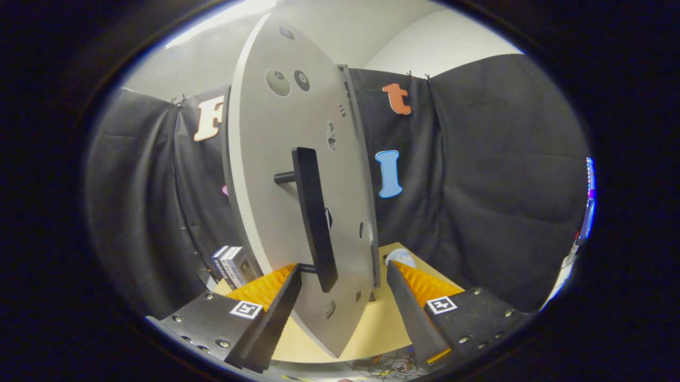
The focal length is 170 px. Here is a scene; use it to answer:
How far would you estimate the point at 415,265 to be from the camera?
2.453 ft

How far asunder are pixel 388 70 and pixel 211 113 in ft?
4.595

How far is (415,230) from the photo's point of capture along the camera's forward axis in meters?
1.075

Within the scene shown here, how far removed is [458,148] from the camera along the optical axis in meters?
0.917

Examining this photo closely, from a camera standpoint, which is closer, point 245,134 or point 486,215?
point 245,134

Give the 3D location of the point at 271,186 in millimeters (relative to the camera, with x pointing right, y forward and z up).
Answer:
(-61, 138, 11)

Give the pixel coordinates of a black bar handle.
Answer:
(314, 212)

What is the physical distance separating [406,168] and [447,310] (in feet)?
3.416

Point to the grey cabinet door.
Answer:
[275,159]

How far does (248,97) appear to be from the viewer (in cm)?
10.9

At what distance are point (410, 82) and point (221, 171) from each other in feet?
4.645

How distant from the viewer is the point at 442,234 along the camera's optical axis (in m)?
1.123

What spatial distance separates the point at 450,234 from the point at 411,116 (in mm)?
978

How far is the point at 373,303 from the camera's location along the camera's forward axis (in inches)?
21.02

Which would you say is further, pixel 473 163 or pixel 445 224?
pixel 445 224

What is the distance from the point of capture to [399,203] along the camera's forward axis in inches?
40.15

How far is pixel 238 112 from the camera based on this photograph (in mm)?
102

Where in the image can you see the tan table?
(372,329)

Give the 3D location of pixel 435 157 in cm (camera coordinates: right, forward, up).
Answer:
(62.4, 104.1, 31.3)

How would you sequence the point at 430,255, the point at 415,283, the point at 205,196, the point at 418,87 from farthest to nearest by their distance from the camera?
the point at 430,255 > the point at 418,87 > the point at 205,196 > the point at 415,283
